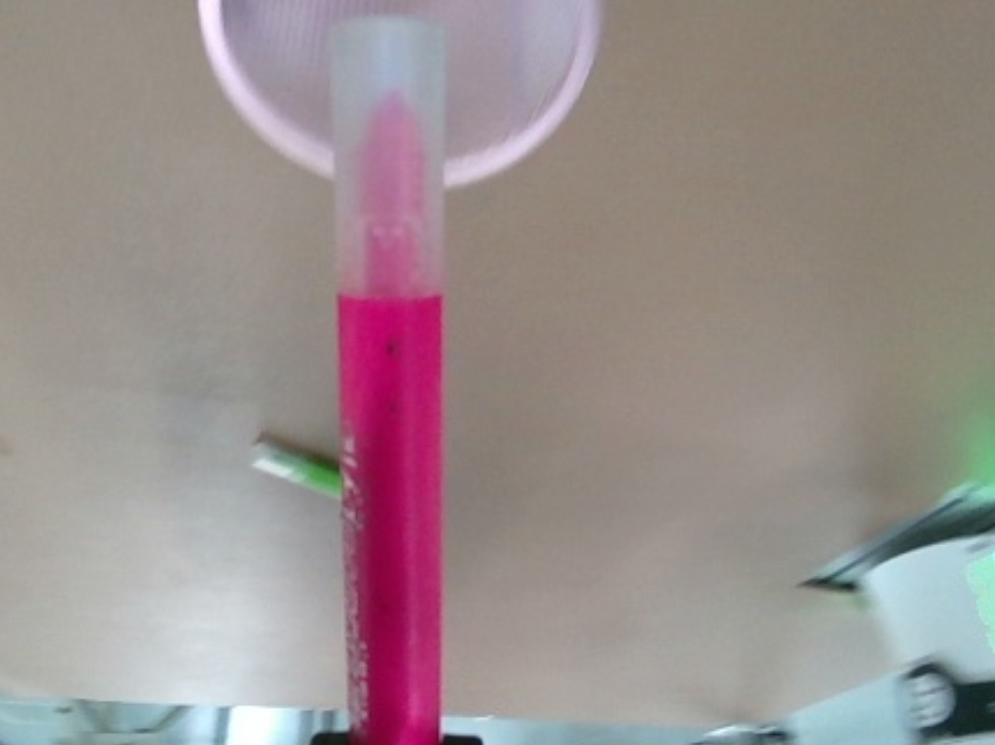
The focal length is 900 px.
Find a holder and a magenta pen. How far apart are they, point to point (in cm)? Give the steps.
Holder: at (236, 70), depth: about 21.2 cm
Magenta pen: at (391, 485), depth: about 12.6 cm
Difference across the image: about 10.7 cm
Depth difference = 21.2 - 12.6 = 8.6 cm
Total distance = sqrt(difference across the image^2 + depth difference^2) = sqrt(10.7^2 + 8.6^2) = 13.7 cm
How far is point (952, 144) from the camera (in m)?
0.35
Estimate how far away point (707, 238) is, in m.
0.40
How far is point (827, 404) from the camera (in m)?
0.52
